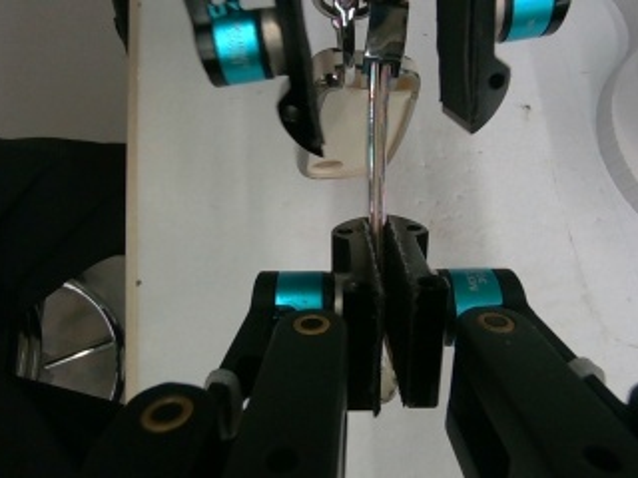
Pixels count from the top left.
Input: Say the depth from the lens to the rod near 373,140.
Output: The depth is 9.5 cm.
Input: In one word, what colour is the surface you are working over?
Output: White
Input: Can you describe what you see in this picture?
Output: Black gripper fingers with teal bands pinch a thin shiny metal rod above a white surface, with another pair of black jaws at the top and a cream-coloured object beneath the rod.
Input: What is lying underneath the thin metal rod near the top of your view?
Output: A cream-coloured object with a shiny metal edge is under the rod.
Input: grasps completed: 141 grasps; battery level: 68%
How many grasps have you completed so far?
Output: I have completed 141 grasps.
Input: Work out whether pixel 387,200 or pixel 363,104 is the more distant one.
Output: Pixel 387,200 lies farther out.
